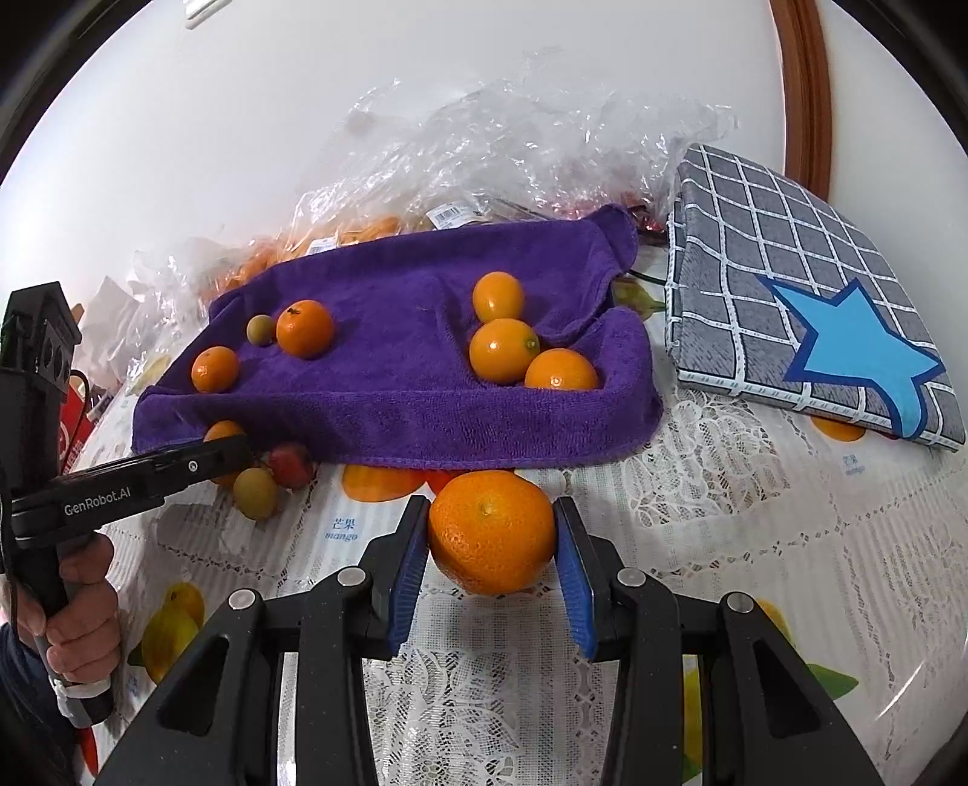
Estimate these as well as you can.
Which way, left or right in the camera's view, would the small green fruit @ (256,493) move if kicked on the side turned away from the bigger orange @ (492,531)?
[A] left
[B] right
B
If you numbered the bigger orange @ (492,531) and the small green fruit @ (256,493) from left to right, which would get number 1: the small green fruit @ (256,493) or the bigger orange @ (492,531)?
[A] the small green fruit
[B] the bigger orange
A
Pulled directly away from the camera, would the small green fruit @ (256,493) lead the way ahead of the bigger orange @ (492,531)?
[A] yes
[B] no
A
